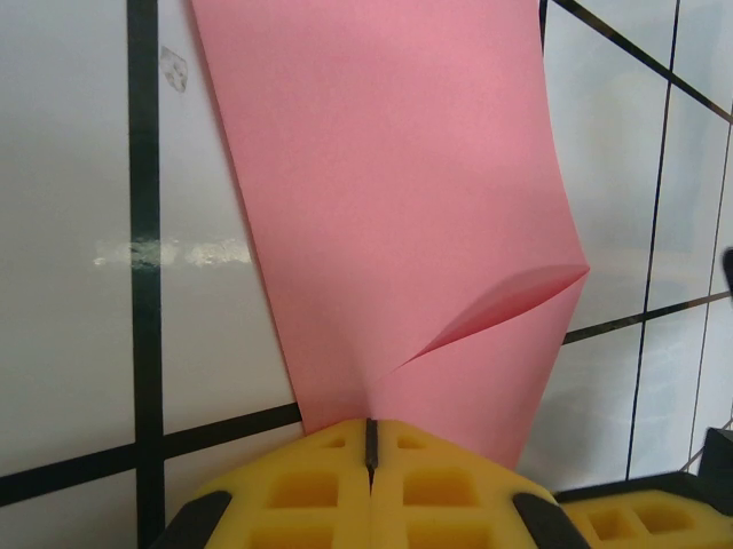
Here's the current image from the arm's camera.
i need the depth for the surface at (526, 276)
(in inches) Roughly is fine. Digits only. 5
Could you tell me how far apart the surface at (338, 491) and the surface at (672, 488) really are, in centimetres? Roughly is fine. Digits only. 10
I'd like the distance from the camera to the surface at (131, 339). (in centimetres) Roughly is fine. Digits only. 6
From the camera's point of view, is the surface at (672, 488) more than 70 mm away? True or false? True.
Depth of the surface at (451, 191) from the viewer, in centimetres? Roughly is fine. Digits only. 10
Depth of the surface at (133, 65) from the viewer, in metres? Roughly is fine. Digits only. 0.06
